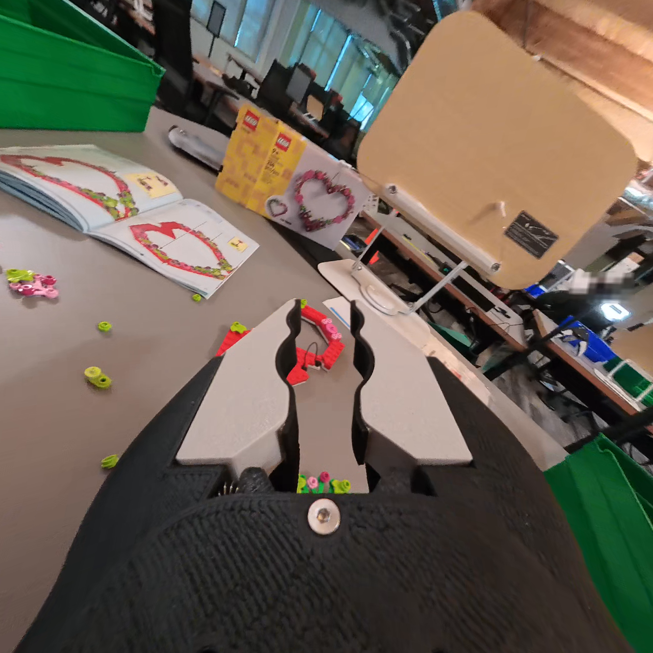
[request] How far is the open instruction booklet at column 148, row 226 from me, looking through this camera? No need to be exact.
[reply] Approx. 12 inches.
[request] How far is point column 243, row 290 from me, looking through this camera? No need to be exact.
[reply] Approx. 13 inches.
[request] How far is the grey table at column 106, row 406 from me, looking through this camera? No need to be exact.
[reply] Approx. 7 inches.
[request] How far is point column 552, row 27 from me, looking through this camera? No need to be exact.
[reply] Approx. 150 inches.
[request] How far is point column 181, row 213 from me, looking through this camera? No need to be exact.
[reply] Approx. 14 inches.
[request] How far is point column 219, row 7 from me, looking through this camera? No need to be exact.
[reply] Approx. 128 inches.
